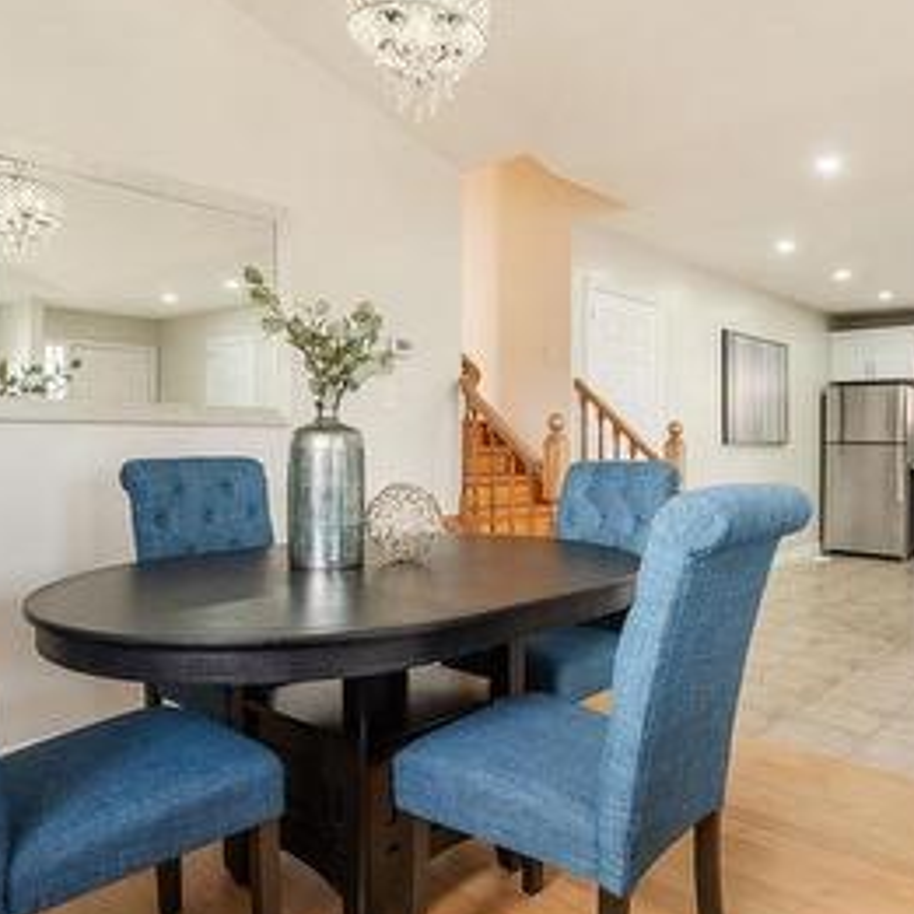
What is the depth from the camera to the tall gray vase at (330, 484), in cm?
188.7
